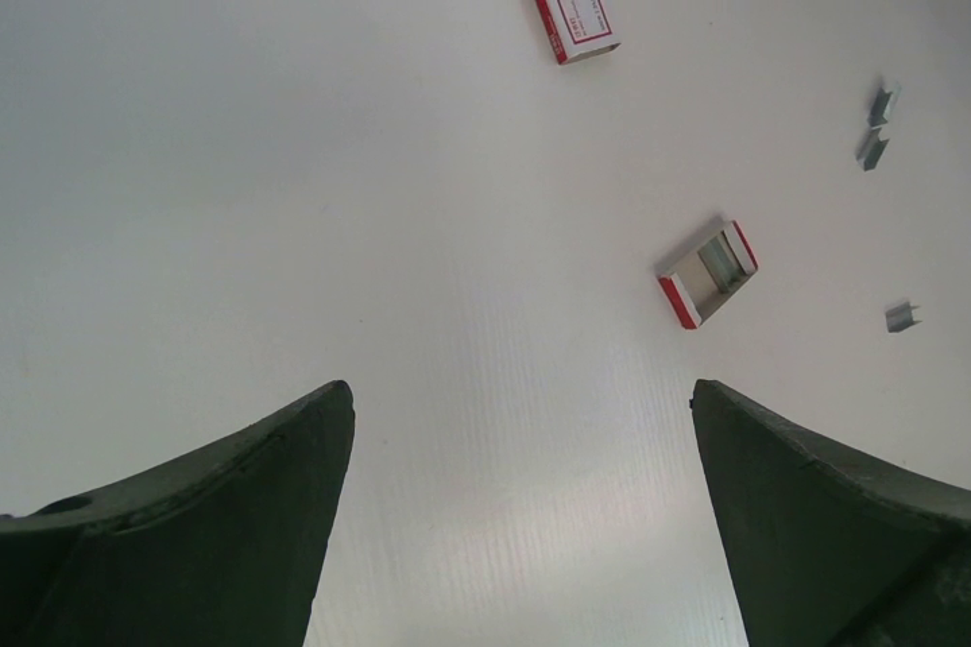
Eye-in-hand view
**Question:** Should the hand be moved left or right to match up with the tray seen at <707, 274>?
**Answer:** Confirmed: right.

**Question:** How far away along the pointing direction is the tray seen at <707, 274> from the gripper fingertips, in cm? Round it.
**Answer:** About 18 cm, forward only.

